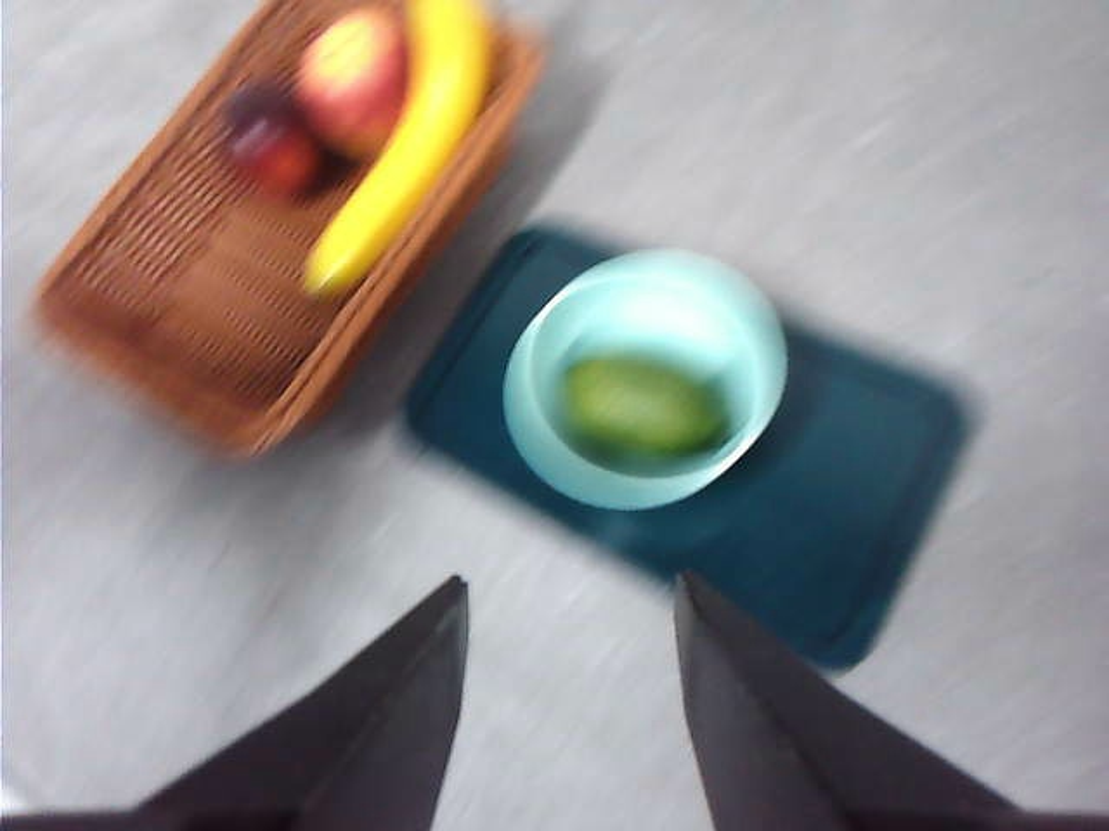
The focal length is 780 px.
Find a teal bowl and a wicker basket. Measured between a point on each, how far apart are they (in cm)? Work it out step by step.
Teal bowl: at (683, 310), depth: about 38.9 cm
Wicker basket: at (175, 286), depth: about 48.2 cm
Offset in the image plane: about 30.0 cm
Depth offset = 48.2 - 38.9 = 9.3 cm
Distance = sqrt(offset in the image plane^2 + depth offset^2) = sqrt(30.0^2 + 9.3^2) = 31.4 cm
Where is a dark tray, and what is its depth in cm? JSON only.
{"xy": [806, 532], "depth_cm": 37.6}
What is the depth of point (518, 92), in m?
0.427
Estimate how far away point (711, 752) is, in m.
0.101
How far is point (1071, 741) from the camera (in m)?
0.330
